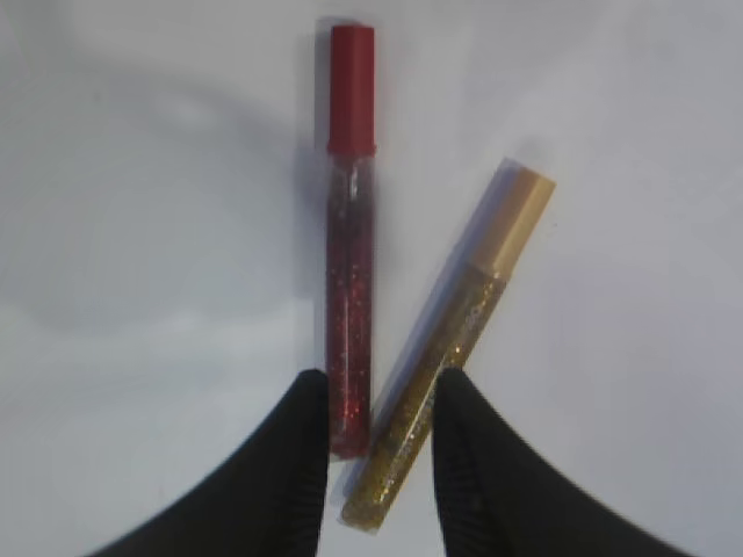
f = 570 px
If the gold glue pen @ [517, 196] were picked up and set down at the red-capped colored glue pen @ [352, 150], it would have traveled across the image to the left.
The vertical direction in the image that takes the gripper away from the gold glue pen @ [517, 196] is down.
